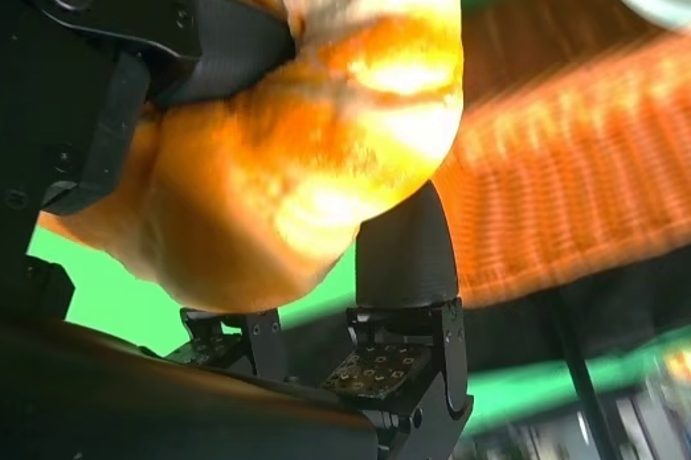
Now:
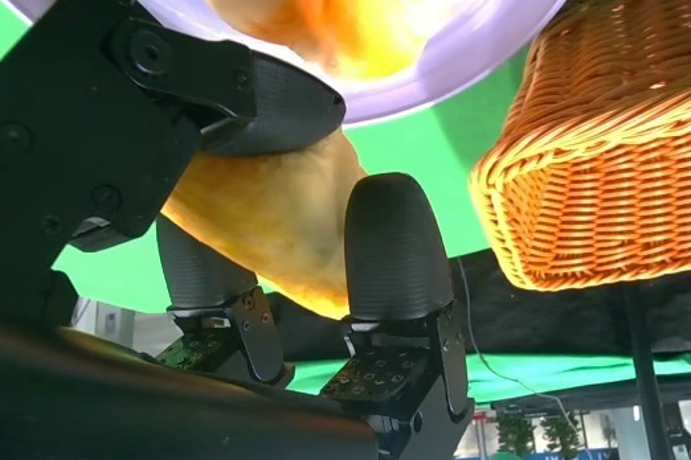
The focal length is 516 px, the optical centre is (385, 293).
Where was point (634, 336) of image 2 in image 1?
[563, 337]
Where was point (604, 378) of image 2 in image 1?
[543, 387]
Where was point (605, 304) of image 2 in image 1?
[533, 315]
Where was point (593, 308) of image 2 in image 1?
[523, 320]
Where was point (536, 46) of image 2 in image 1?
hidden
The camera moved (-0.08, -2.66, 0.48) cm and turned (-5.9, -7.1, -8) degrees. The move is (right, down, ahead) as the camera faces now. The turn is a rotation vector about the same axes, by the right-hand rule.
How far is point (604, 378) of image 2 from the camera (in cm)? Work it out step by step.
Same point in image 1: (543, 387)
Lens distortion: small
With the camera's turn undone = (543, 387) rotated by (5.9, 7.1, 8) degrees = (601, 362)
Parallax in y = 362 - 378 = -16 px
Pixels from centre = 362 - 293 = 69 px
Depth = (focal length · move down - pixels from centre · move ahead) / parallax = (516 · (-2.66) - 69 · 0.48) / (-16) = (-1372.56 - 33.12) / (-16) = -1405.68 / (-16) = 87.9 cm
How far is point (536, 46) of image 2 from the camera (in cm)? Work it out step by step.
Same point in image 1: hidden, so can't triangulate
Estimated depth ≈ 23.5 cm
